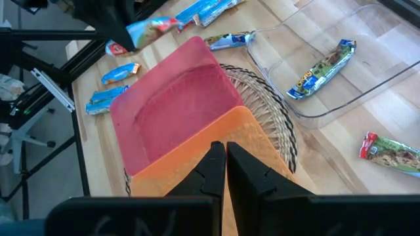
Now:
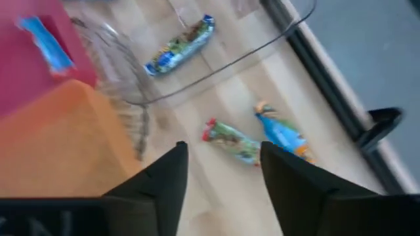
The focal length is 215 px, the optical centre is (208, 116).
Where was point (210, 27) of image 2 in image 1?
[352, 49]
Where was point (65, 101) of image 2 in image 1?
[224, 127]
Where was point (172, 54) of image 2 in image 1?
[316, 77]
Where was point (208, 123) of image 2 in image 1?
[366, 139]
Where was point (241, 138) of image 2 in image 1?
[416, 153]
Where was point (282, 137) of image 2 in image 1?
out of view
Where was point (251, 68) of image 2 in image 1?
[405, 80]
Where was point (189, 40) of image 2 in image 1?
[331, 64]
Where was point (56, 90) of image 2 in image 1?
[223, 116]
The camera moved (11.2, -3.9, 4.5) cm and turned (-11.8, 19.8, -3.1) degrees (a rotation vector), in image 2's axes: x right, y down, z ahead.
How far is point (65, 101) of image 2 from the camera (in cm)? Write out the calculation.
In image 1: (224, 127)
Lens distortion: small
Without the rotation = (224, 127) rotated by (11.8, -19.8, 3.1) degrees = (148, 80)
Shift in x = 148 - 65 = 83 px
Pixels from centre = 148 - 208 = -60 px
Depth = (focal length × move right - pixels from centre × move ahead) / shift = (215 × 11.2 - (-60) × 4.5) / 83 = (2408 - (-270)) / 83 = 2678 / 83 = 32.3 cm
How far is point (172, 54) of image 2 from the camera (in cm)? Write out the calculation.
In image 1: (316, 77)
Lens distortion: small
Without the rotation = (316, 77) rotated by (11.8, -19.8, 3.1) degrees = (240, 39)
Shift in x = 240 - 172 = 68 px
Pixels from centre = 240 - 208 = 32 px
Depth = (focal length × move right - pixels from centre × move ahead) / shift = (215 × 11.2 - 32 × 4.5) / 68 = (2408 - 144) / 68 = 2264 / 68 = 33.3 cm
